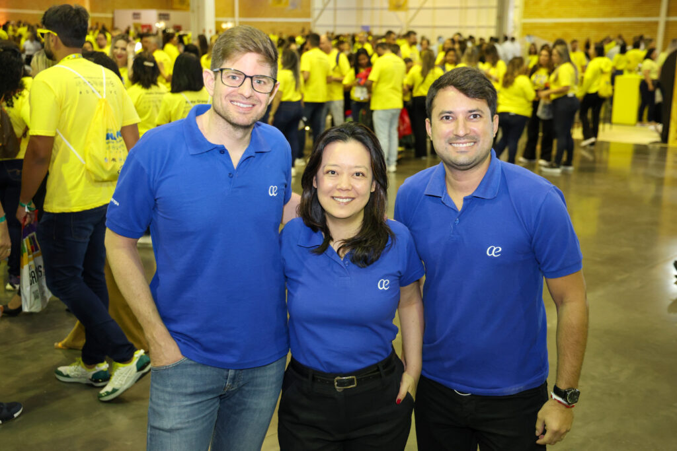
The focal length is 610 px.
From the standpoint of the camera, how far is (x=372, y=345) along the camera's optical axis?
1763 millimetres

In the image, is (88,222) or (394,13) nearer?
(88,222)

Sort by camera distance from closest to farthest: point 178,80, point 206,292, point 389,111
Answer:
point 206,292 → point 178,80 → point 389,111

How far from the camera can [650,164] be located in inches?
393

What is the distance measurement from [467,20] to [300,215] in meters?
23.9

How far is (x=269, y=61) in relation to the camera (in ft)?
5.84

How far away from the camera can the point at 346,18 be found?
84.3 feet

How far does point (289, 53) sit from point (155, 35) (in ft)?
13.7

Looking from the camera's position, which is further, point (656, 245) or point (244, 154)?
point (656, 245)

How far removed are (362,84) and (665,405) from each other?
6.76 m

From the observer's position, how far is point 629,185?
8.49 metres

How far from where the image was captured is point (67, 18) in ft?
10.2

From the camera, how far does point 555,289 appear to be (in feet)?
5.99

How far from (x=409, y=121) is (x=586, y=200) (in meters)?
3.89

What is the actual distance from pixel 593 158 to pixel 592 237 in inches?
190

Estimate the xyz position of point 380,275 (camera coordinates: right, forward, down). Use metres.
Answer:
(0.12, 1.75, 0.14)

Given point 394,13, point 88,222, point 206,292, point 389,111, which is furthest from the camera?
point 394,13

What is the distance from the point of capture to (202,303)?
177 centimetres

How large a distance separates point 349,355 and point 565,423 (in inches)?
26.4

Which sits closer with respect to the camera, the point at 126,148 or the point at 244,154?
the point at 244,154

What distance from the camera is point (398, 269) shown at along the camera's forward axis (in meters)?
1.78

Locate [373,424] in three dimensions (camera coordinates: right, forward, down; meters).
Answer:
(0.10, 1.75, 0.57)

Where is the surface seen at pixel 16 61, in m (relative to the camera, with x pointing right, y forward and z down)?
(-1.93, 3.68, -0.98)
